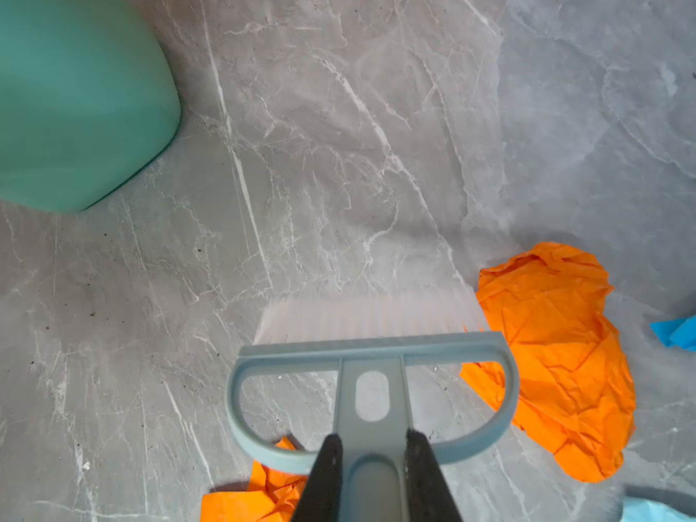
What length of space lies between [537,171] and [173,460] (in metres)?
0.337

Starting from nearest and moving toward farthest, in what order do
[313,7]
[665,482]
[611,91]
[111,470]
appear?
[665,482], [611,91], [111,470], [313,7]

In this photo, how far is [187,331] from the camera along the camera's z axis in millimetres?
299

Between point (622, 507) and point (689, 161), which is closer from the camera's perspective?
point (622, 507)

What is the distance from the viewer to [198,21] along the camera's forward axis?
0.388 meters

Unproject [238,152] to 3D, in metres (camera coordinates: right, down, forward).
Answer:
(-0.100, -0.094, 0.326)

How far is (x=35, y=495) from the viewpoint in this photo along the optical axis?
1.023 ft

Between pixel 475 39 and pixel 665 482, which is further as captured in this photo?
pixel 475 39

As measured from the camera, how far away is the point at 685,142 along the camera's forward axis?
20.6cm

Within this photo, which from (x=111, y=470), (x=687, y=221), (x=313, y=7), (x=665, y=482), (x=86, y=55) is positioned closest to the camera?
(x=665, y=482)

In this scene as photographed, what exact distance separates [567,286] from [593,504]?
114 mm

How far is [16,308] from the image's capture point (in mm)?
374

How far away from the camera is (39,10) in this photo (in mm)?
240

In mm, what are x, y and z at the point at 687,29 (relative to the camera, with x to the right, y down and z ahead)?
(238, -152, 220)

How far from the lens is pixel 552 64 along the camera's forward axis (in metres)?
0.246

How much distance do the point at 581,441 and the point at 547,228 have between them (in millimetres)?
121

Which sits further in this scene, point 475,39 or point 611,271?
point 475,39

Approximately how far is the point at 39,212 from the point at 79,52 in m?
0.209

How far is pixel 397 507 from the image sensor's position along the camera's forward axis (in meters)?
0.067

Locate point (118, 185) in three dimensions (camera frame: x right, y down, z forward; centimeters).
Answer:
(-22.6, -7.1, 36.2)

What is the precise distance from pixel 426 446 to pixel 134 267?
1.099 ft

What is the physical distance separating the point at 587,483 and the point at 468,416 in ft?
0.231

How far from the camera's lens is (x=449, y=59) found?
10.86 inches
